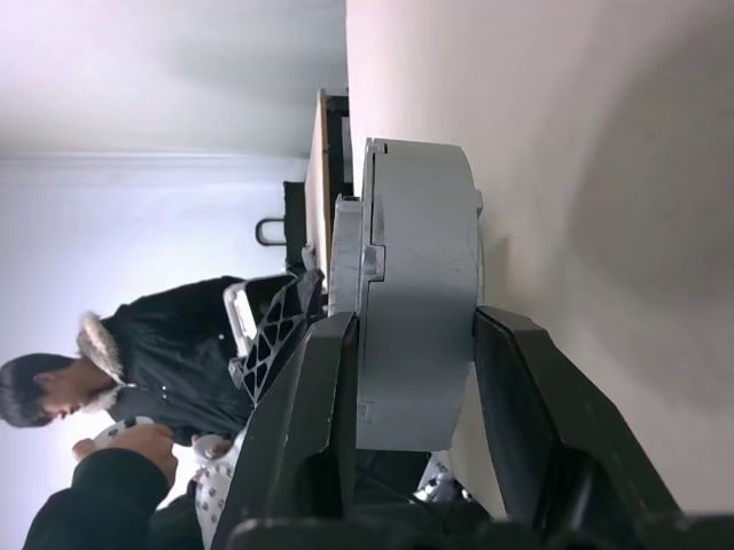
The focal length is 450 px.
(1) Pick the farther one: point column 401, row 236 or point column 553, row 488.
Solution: point column 401, row 236
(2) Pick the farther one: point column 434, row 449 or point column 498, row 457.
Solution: point column 434, row 449
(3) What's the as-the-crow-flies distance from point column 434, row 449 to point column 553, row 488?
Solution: roughly 0.056 meters
